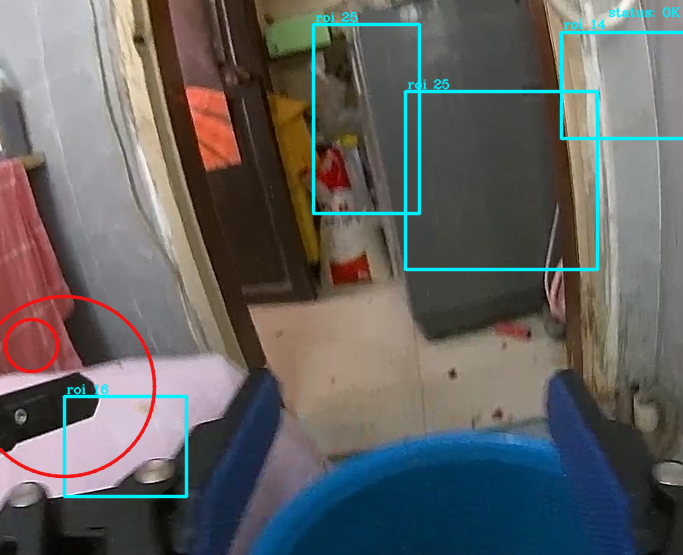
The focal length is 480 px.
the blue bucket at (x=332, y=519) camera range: 33.3 cm
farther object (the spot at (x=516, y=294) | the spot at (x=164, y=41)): the spot at (x=516, y=294)
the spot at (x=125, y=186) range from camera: 76.6 cm
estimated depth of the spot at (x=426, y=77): 99.6 cm
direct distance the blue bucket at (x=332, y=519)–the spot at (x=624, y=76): 72.9 cm
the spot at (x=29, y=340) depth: 66.7 cm
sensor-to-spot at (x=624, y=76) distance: 61.3 cm
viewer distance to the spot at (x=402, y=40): 96.6 cm
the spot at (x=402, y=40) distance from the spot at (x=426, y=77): 10.0 cm
